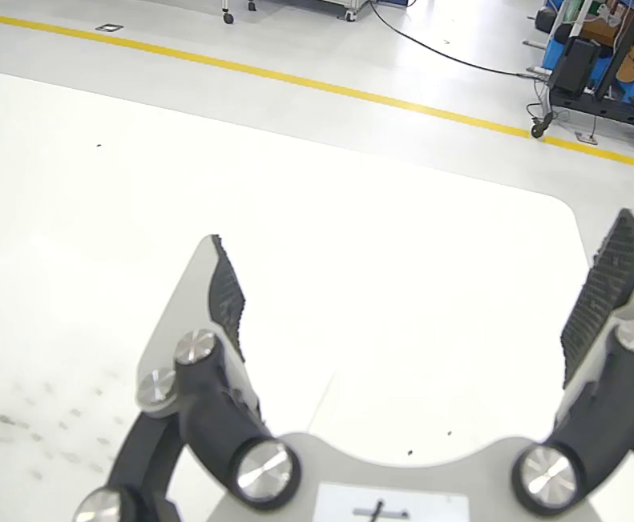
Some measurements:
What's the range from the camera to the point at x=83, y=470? Looks like 0.27m.
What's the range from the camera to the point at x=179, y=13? Looks like 2.66m.
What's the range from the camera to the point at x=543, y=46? Looks like 2.85m.
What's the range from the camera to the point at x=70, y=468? Looks like 0.27m.
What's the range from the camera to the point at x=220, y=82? Looks like 2.09m.
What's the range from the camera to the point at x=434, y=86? Looks like 2.21m.
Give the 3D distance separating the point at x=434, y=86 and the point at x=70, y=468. Looks like 2.46m.
